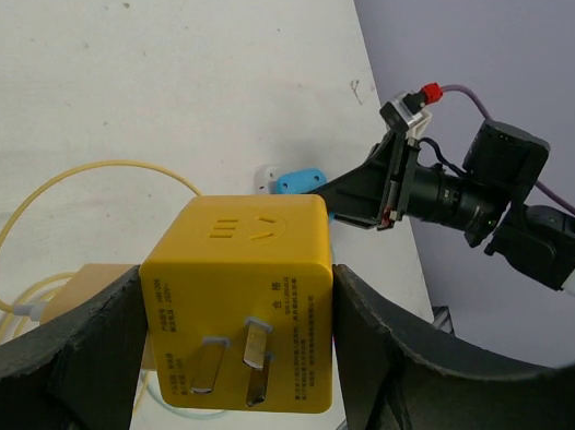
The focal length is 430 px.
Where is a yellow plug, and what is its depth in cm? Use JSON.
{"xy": [235, 278], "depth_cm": 12.5}
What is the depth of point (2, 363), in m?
0.070
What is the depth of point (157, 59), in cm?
41.0
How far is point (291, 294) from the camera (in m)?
0.124
